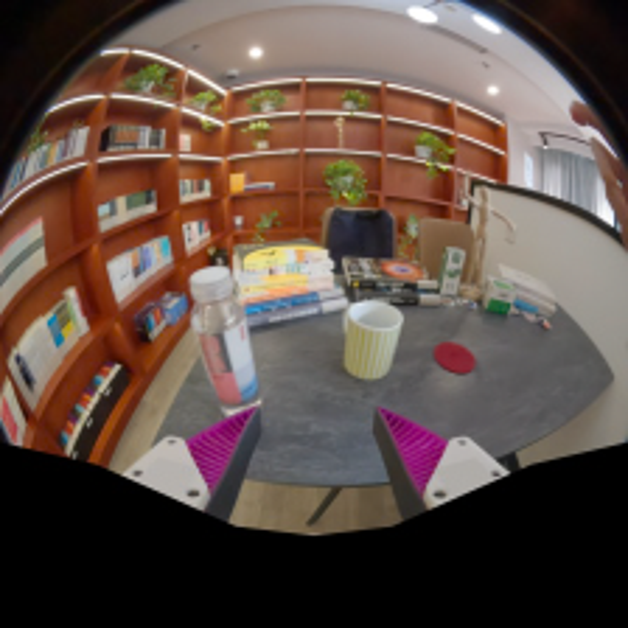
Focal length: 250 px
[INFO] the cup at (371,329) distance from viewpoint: 0.31 m.
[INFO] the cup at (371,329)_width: 0.07 m.
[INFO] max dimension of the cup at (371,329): 0.12 m.
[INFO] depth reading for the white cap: 0.21 m.
